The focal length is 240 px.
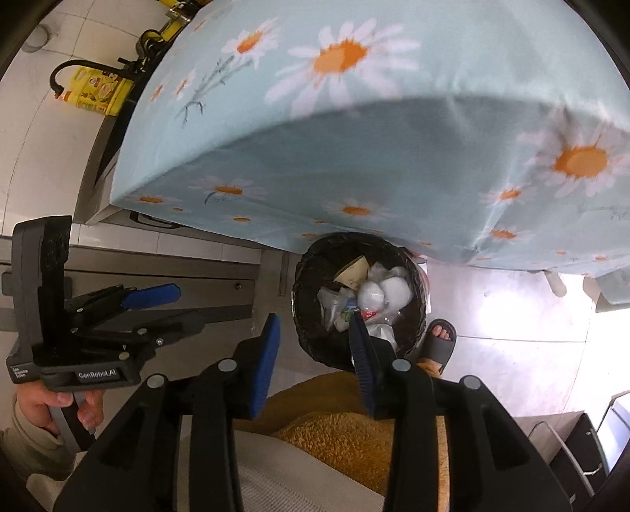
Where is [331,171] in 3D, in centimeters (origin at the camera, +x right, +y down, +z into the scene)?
(1.0, -4.4, 11.2)

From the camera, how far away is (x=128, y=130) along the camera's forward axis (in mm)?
210

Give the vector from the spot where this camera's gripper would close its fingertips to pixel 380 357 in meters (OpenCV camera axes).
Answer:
(0.026, 0.001, -0.042)

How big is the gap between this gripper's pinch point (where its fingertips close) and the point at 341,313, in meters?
0.360

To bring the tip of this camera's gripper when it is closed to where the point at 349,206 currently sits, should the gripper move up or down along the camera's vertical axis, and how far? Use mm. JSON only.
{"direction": "up", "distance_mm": 77}

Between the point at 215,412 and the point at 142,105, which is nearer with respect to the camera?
the point at 215,412

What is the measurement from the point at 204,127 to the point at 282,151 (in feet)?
0.147

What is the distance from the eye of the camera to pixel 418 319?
1.146 ft

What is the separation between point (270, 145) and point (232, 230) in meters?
0.293

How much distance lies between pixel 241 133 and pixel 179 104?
9.5cm

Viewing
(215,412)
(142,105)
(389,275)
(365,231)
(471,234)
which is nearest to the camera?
(215,412)

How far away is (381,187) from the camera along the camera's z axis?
0.408ft

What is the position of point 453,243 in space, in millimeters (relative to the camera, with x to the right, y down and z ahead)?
(160, -20, 241)

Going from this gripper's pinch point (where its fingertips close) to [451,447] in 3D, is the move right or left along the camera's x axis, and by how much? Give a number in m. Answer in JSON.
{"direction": "right", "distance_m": 0.046}

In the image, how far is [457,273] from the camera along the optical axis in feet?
2.477

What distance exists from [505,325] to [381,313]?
0.628 metres

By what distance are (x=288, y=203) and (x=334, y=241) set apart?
9.09 inches

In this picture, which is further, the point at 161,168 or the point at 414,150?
the point at 161,168

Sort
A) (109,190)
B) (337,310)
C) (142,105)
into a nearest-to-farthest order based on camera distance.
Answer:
(142,105) < (109,190) < (337,310)

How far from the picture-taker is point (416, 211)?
0.155 meters

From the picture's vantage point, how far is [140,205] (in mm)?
218

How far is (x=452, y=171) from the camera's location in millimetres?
85

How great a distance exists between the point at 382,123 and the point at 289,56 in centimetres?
5.1

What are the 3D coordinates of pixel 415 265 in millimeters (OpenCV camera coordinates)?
(165, 7, 363)

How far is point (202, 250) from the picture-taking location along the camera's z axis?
0.897 m

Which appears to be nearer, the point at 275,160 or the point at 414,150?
the point at 414,150

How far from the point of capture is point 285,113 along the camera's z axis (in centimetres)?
7.0
